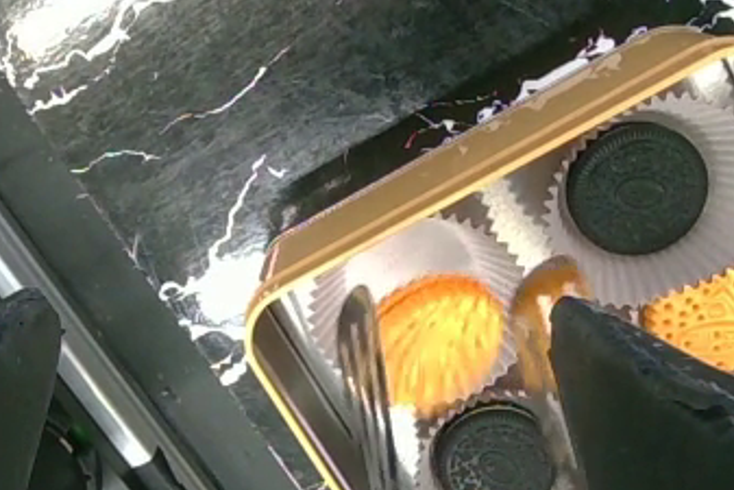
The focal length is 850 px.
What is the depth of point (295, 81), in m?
0.296
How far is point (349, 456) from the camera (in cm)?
31.4
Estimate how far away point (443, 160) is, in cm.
28.5
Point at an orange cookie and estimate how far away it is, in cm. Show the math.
Pixel: (443, 321)
Edges: (434, 275), (454, 404)
Size in pixels = √((454 − 434)² + (404 − 275)²) = 131 px
Actual size ≈ 4.5 cm
Distance = focal length × actual size ÷ size in pixels = 850 × 4.5 ÷ 131 = 29.2 cm
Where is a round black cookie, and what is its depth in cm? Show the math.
Pixel: (637, 184)
Edges: (587, 239), (686, 140)
Size in pixels = √((686 − 587)² + (239 − 140)²) = 140 px
Actual size ≈ 4.5 cm
Distance = focal length × actual size ÷ size in pixels = 850 × 4.5 ÷ 140 = 27.3 cm
